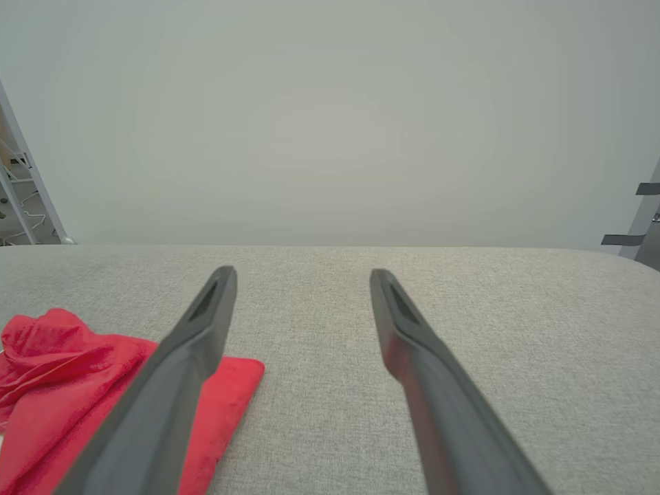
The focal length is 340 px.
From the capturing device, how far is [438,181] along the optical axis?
0.597 m

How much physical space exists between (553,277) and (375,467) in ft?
0.980

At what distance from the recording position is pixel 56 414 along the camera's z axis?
0.181m

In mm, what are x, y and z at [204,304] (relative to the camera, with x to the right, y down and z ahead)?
(-33, 15, 87)

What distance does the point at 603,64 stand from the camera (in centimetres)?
48.9

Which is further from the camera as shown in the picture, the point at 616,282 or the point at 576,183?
the point at 576,183

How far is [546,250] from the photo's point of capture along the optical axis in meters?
0.456

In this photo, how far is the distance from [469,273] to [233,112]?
17.90 inches

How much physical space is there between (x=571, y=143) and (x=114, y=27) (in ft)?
2.497

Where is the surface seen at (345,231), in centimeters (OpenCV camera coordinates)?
(2.9, -3.1, 66.5)

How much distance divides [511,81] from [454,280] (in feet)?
1.097

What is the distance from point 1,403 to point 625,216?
82.4 centimetres

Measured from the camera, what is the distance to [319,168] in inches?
23.93

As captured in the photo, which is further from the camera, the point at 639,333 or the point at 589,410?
the point at 639,333

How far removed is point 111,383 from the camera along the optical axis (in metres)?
0.206

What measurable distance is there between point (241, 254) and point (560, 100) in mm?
509

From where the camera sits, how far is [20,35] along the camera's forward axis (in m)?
0.541

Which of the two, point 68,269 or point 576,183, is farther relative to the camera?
point 576,183

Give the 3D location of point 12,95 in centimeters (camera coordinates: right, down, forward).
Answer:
(-64.8, -31.3, 60.0)

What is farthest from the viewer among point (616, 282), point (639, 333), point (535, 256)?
point (535, 256)

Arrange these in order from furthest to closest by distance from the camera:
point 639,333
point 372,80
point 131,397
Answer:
point 372,80 > point 639,333 > point 131,397

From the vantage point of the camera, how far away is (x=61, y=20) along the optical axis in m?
0.523

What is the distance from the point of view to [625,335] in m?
0.303
